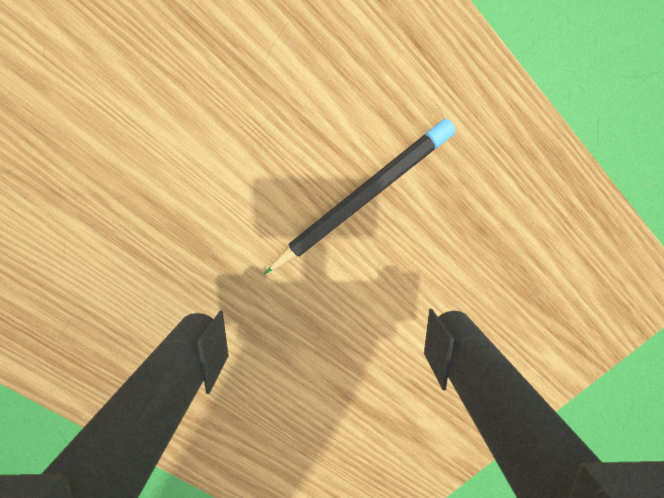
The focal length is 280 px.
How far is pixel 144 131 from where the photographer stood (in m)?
0.153

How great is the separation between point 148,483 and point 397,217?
11.22 inches

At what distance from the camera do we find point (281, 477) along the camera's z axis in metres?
0.226

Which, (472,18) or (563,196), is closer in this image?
(472,18)

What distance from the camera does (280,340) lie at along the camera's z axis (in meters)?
0.192

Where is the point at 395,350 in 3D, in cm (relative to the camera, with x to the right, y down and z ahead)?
(4.5, 7.3, 19.9)

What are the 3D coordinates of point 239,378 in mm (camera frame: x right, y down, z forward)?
(-67, 93, 199)

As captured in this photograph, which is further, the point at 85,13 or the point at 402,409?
the point at 402,409

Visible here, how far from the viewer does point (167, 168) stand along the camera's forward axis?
159 millimetres

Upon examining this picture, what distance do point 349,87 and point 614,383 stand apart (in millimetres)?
293

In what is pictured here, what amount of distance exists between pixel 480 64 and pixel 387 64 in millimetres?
51

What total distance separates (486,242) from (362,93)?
0.391ft

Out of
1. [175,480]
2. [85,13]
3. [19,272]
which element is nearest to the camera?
[85,13]

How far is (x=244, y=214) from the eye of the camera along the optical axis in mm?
168

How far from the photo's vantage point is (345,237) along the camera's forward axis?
17.5 centimetres

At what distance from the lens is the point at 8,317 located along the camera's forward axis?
179mm

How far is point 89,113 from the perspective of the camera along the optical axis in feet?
0.491
